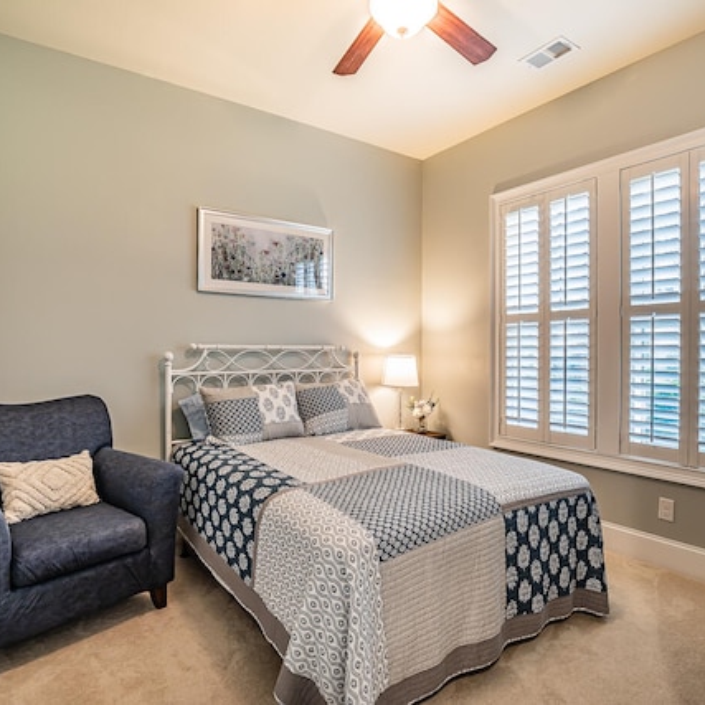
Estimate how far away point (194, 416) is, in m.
3.13
